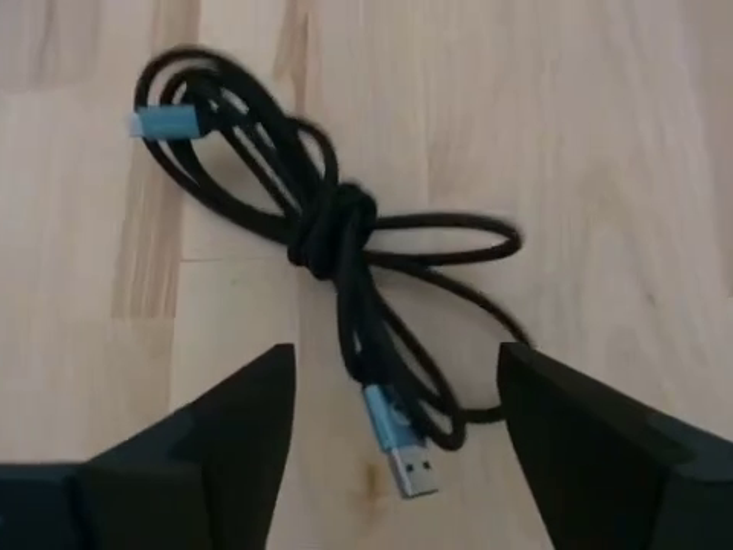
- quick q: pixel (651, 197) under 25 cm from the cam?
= yes
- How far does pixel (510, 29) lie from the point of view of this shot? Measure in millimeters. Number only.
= 183
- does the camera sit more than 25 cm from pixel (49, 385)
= no
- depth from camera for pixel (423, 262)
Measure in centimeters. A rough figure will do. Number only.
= 17
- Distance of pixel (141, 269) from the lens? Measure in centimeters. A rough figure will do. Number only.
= 18
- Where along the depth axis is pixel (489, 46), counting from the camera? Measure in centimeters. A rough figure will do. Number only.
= 18
